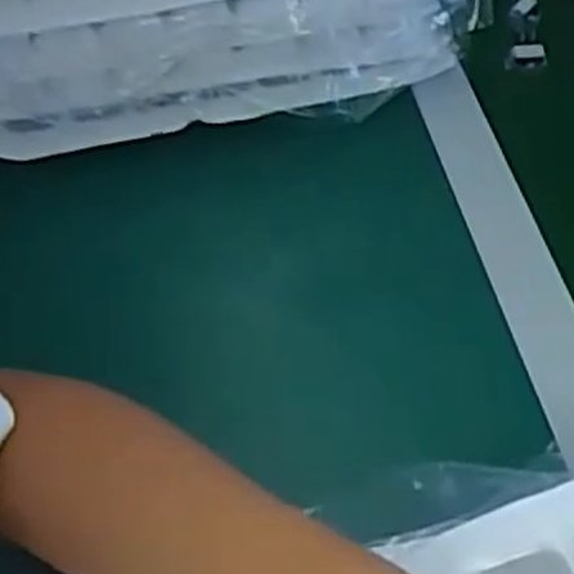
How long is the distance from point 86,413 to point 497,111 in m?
0.406

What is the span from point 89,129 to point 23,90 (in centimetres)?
5.1

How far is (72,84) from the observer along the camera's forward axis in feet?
2.088

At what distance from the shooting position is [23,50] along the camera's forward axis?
61.3cm

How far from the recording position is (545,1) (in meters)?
0.761

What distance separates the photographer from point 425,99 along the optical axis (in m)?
0.671

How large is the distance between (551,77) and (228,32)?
24.5 cm

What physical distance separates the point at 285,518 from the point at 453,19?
1.263 feet

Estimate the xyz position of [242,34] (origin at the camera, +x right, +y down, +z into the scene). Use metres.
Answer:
(-0.029, -0.164, 0.628)

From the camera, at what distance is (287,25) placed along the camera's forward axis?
2.064 ft

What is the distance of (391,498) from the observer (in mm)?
490

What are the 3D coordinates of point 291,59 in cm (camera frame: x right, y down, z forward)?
(0.3, -15.3, 65.3)

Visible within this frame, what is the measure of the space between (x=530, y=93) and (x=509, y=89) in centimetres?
1.6

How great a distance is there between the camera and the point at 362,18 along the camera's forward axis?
2.087 feet

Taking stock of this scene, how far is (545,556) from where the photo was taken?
395 millimetres

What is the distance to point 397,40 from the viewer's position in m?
0.649

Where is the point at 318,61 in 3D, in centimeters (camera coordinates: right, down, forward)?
(2.1, -15.3, 65.6)

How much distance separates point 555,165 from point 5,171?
39.2 cm
